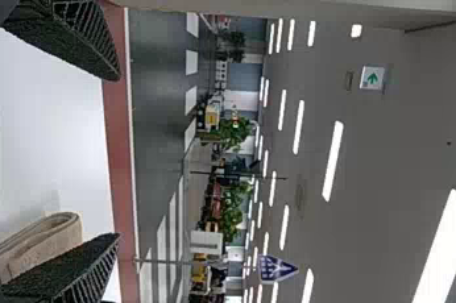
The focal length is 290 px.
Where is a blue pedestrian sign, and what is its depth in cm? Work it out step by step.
Pixel: (277, 270)
Edges: (258, 270), (297, 270)
Apparent size = 297 − 258 = 39 px
True size ≈ 48.7 cm
Distance from the camera = focal length × true size / apparent size = 290 × 48.7 / 39 = 362.1 cm
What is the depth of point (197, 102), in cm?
866.7
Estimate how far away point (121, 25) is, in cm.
271.6
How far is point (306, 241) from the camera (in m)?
5.605
